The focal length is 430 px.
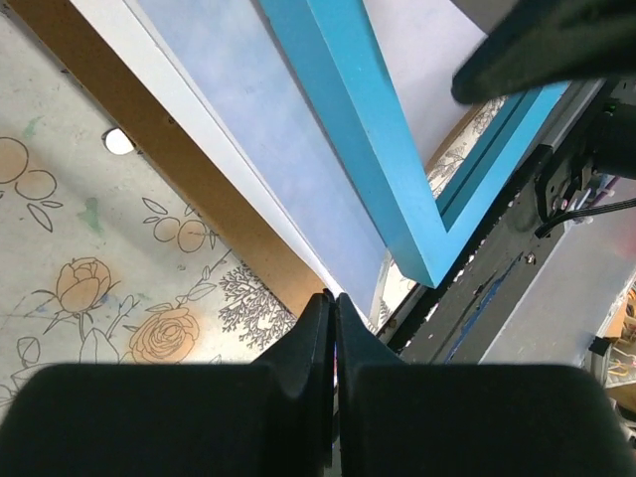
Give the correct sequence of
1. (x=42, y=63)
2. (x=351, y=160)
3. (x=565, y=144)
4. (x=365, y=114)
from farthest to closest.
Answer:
(x=565, y=144) > (x=351, y=160) > (x=365, y=114) > (x=42, y=63)

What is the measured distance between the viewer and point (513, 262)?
36.1cm

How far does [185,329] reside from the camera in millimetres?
173

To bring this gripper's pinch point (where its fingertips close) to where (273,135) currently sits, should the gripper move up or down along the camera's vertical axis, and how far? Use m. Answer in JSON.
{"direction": "up", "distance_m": 0.057}

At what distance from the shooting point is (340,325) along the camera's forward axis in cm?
10.8

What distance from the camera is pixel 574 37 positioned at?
0.335 feet

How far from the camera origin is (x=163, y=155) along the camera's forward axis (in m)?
0.143

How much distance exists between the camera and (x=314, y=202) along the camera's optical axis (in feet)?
0.564

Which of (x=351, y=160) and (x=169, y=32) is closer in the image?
(x=169, y=32)

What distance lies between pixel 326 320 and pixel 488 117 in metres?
0.195

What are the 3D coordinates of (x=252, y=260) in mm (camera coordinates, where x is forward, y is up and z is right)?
(179, -9, -27)

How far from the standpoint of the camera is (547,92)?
0.276 metres

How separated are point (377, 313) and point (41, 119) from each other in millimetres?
192

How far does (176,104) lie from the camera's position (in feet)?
0.455

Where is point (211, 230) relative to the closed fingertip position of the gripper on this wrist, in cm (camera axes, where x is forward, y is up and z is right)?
(1.7, 2.4, -4.6)

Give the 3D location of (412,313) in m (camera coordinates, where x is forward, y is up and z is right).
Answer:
(0.293, -0.052, 0.066)

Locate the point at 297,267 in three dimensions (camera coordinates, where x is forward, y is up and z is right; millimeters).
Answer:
(196, -13, -9)

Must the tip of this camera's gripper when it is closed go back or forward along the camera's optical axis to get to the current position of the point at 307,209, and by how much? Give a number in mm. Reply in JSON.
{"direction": "forward", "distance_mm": 22}

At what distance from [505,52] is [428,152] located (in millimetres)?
117

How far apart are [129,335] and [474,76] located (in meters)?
0.145

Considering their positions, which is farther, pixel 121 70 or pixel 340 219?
pixel 340 219

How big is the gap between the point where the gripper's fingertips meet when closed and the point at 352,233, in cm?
5.0

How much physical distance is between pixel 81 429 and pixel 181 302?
0.141 meters

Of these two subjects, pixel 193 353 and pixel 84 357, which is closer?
pixel 84 357

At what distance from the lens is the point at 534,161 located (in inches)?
13.13

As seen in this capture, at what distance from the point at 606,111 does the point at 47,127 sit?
41.3 cm

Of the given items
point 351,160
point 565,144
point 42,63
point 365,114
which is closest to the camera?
point 42,63
